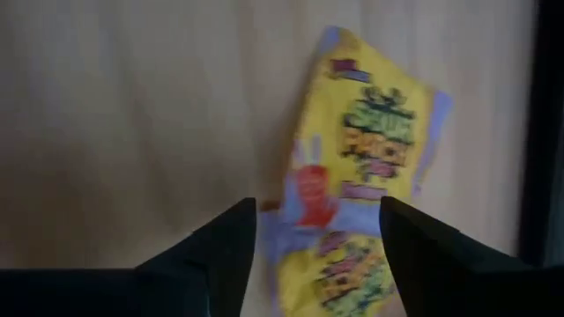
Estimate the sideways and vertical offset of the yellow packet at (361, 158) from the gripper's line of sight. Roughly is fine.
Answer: Right: 1 inch, then up: 0 inches
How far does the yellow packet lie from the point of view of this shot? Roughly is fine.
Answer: 5 inches
